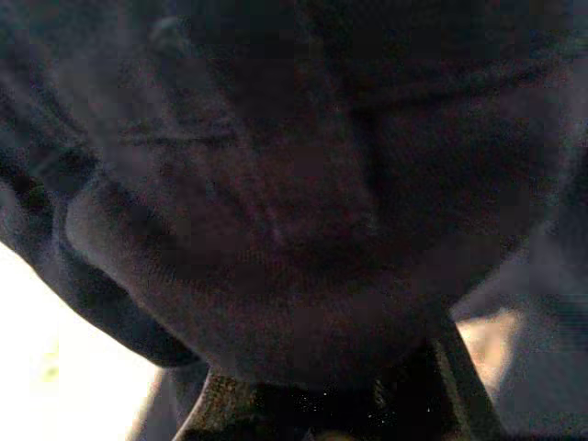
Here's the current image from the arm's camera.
Query: Is distance camera to the spot at pixel (423, 281) smaller than 3 cm? Yes or no?
Result: No.
Query: What distance separates the spot at pixel (432, 361) from the camera, in cm?
Result: Approx. 6.1 cm.
Query: Guess how far the spot at pixel (466, 361) is from the lens. Use cm.
Result: Approx. 6.4 cm.
Query: Say the depth of the spot at pixel (198, 349). Use cm.
Result: Approx. 6.1 cm.
